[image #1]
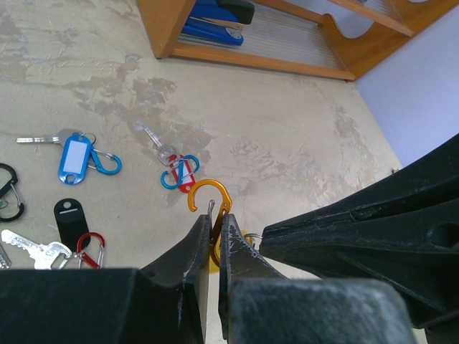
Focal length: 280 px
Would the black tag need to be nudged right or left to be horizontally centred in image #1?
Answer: right
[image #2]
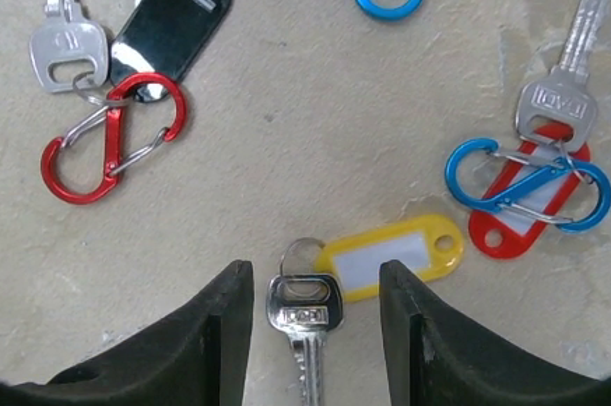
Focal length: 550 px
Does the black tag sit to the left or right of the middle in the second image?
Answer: left
